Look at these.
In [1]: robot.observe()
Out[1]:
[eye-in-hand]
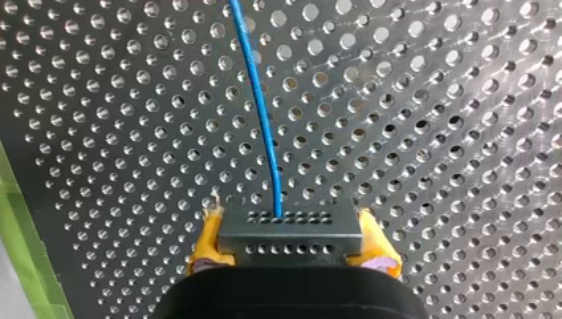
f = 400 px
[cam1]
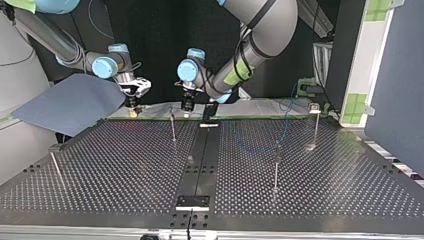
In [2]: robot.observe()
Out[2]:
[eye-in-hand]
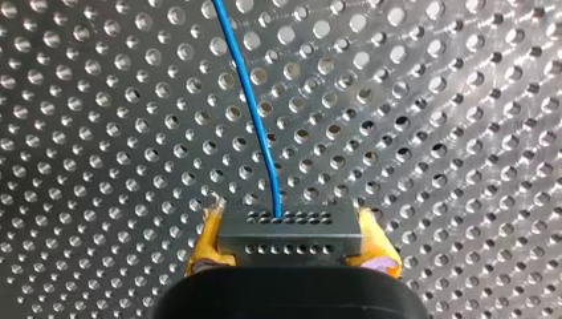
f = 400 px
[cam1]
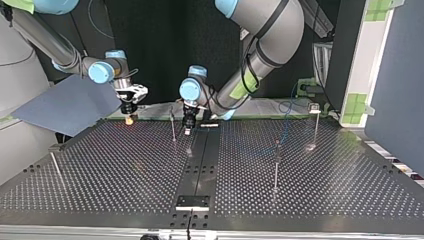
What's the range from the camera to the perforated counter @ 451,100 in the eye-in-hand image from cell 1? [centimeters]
Maybe 24.8 cm.

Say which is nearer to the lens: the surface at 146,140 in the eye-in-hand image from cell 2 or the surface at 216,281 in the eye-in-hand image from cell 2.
I'd say the surface at 216,281 in the eye-in-hand image from cell 2.

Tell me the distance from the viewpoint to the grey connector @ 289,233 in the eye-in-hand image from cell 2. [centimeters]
About 11.2 cm.

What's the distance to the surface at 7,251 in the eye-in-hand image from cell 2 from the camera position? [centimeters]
The camera is 31.2 cm from the surface at 7,251 in the eye-in-hand image from cell 2.

